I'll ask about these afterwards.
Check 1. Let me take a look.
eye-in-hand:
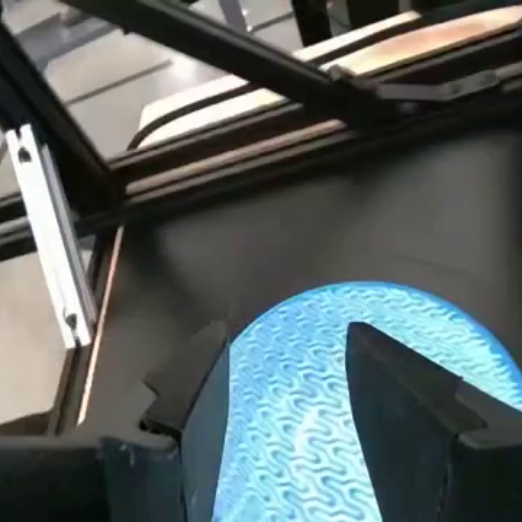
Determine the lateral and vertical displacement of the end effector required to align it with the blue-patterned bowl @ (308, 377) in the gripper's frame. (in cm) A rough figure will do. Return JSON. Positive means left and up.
{"left_cm": -2, "up_cm": -7}
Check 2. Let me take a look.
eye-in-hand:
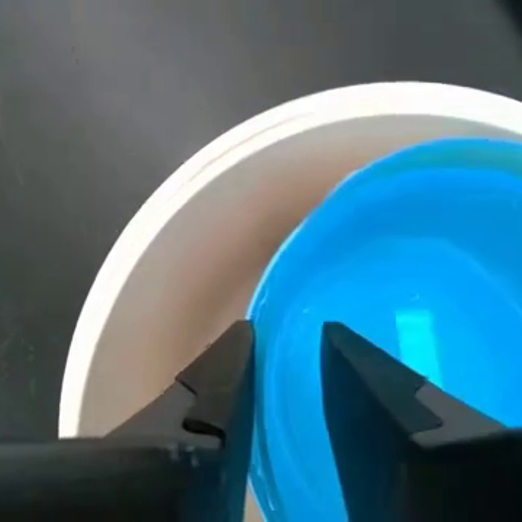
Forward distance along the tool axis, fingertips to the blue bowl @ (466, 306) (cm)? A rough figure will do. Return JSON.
{"answer_cm": 2}
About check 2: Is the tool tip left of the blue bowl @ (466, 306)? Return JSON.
{"answer": true}
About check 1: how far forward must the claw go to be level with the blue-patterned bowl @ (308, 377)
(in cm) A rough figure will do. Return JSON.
{"answer_cm": 9}
